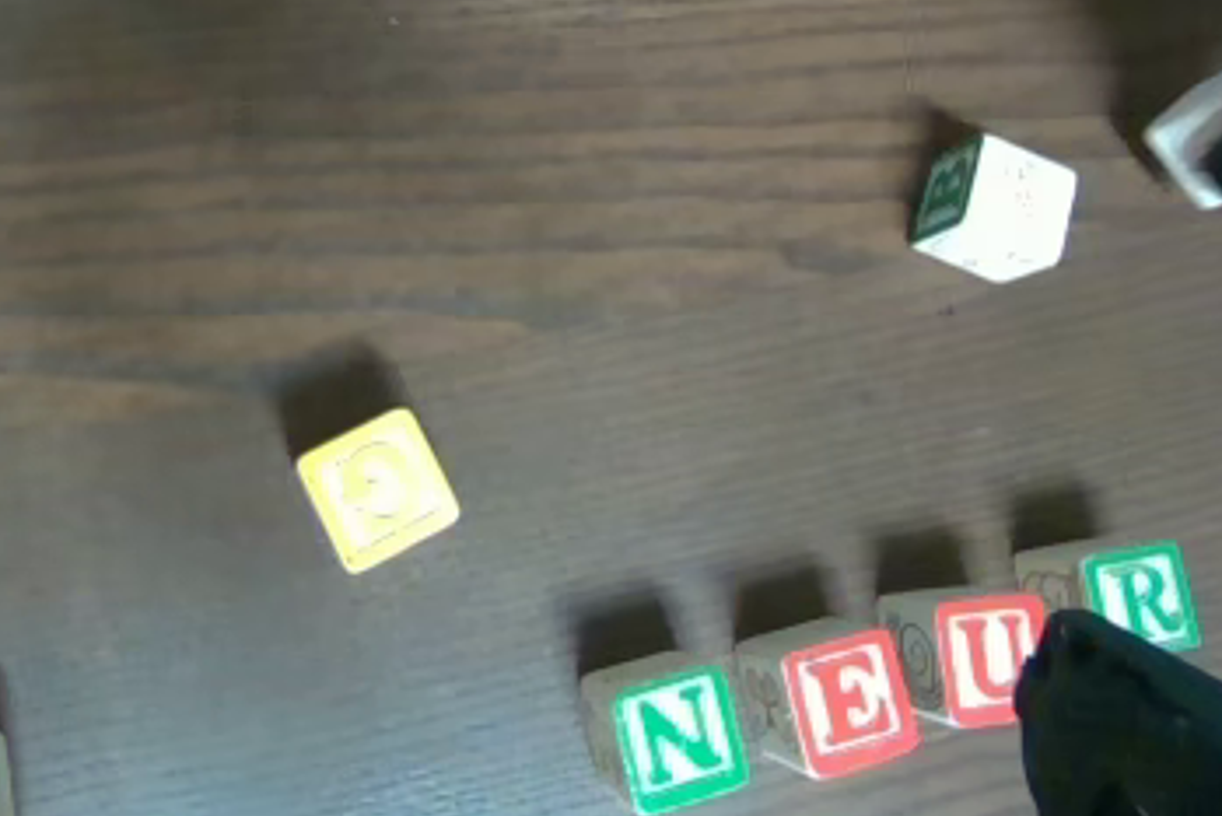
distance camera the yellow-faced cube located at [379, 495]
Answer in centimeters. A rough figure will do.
27
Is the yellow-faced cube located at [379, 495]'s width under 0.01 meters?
nope
